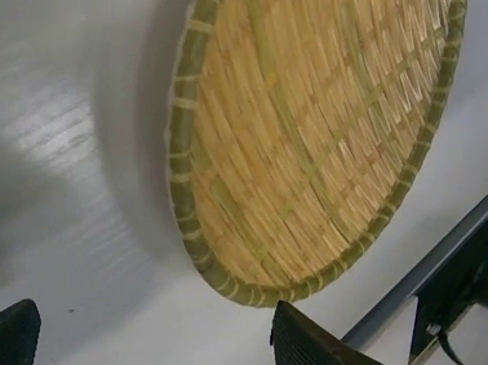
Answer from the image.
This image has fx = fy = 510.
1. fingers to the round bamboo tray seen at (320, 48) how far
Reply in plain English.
Approximately 12.4 centimetres.
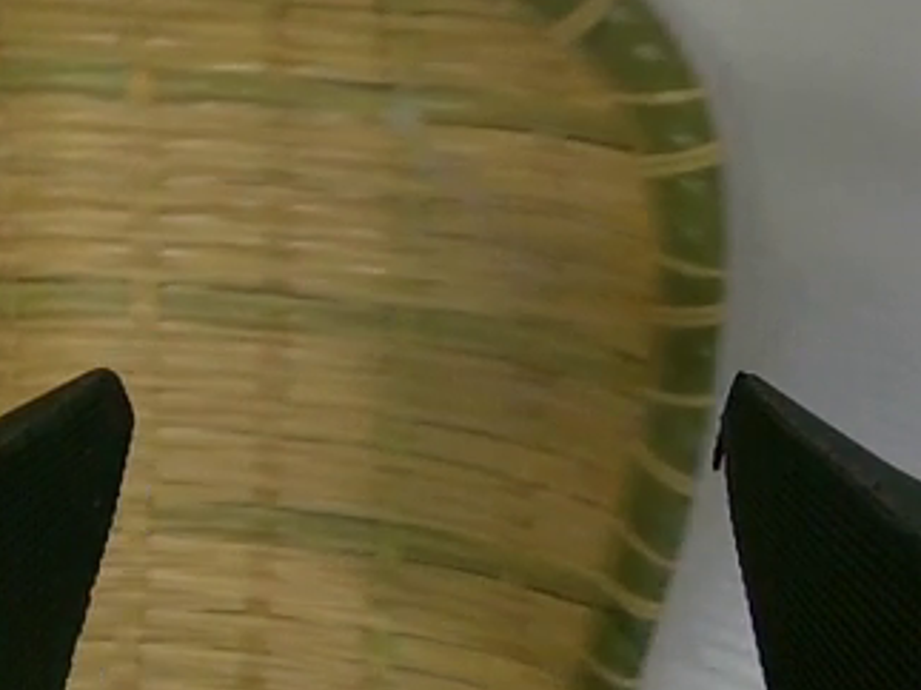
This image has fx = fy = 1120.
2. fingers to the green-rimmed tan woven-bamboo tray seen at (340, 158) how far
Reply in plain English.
Approximately 7.2 centimetres.
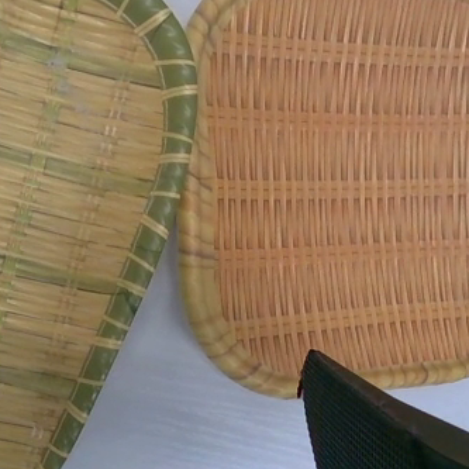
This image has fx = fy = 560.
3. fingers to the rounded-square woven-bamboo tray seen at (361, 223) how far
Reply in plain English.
Approximately 16.6 centimetres.
